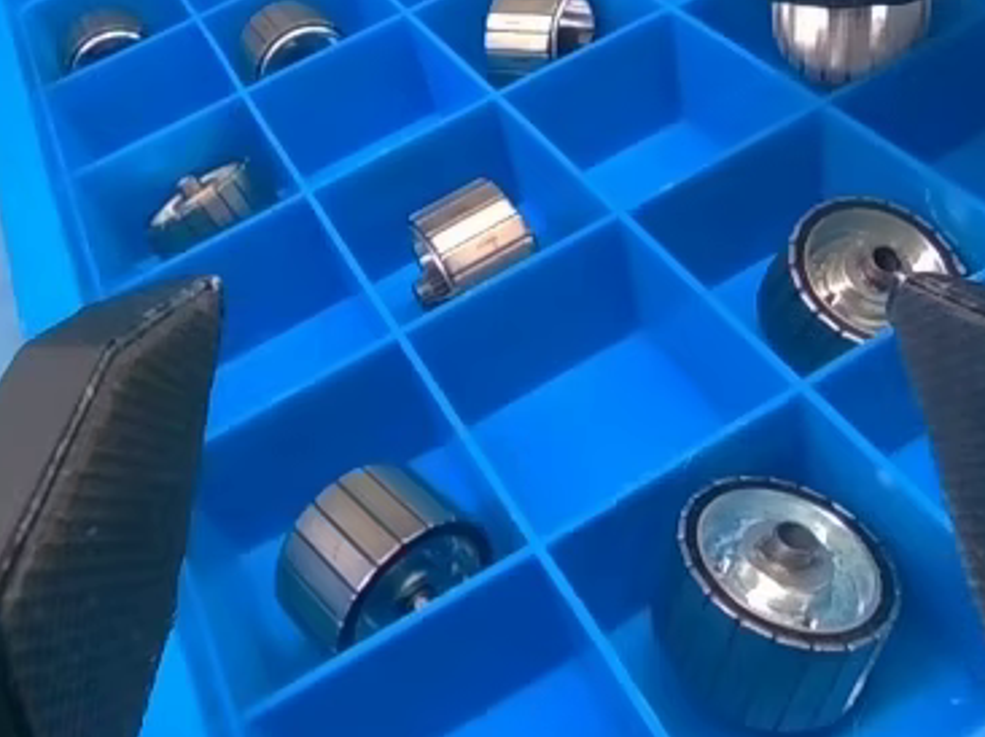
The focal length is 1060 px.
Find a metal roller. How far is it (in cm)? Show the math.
Pixel: (776, 614)
Opposite edges: (746, 728), (808, 491)
Span in the image = sqrt((808 - 746)**2 + (728 - 491)**2) = 245 px
True span ~ 3.8 cm
Distance from the camera = focal length * true span / span in the image = 1060 * 3.8 / 245 = 16.4 cm
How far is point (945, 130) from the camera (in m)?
0.243
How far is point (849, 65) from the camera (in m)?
0.238
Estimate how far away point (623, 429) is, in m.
0.215
